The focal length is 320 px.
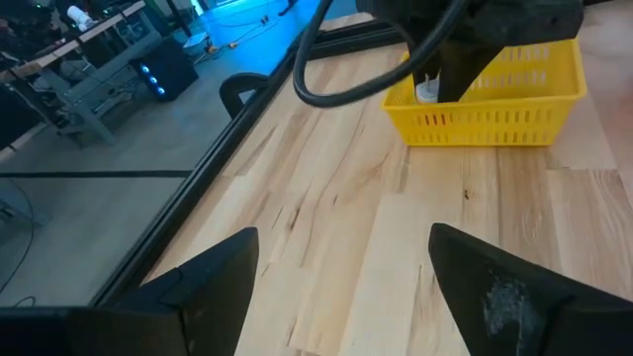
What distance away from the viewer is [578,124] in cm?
27.8

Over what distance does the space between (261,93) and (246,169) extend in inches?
6.78

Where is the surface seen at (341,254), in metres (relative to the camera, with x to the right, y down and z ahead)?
(0.019, 0.061, 0.269)

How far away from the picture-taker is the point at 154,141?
268.2 cm

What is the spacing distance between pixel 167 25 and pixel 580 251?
176.83 inches

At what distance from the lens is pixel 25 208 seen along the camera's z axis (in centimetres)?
252.0

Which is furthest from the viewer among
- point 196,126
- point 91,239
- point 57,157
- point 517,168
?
point 57,157

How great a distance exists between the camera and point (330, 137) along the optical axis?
15.50 inches

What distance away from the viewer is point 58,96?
273.5 cm

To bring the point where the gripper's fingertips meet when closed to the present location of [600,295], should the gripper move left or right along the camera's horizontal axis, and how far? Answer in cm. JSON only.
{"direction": "right", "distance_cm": 4.4}

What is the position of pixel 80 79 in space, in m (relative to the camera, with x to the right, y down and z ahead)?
(-2.210, -0.945, 2.945)

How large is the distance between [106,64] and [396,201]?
143.68 inches

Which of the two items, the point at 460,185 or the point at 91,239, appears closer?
the point at 460,185

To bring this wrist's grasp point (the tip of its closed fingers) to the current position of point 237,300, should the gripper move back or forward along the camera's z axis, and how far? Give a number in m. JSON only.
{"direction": "back", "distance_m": 0.025}

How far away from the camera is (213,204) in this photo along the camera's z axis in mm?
381

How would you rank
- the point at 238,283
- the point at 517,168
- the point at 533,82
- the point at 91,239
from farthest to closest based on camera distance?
the point at 91,239
the point at 533,82
the point at 517,168
the point at 238,283

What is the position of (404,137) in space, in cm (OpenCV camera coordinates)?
(8.5, -4.3, 31.7)

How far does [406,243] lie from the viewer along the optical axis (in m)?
0.254

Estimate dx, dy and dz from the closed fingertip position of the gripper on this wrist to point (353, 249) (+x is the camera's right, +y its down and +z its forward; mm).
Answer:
(19, 38, 158)

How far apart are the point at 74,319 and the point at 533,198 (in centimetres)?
28.4

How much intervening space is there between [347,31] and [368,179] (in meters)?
0.377

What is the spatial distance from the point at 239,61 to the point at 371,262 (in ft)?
11.530

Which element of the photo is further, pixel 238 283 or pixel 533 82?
pixel 533 82

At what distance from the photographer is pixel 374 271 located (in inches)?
9.74

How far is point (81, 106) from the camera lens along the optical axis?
9.070 feet

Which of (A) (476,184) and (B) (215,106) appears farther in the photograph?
(B) (215,106)

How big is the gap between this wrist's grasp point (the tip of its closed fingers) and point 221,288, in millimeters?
48
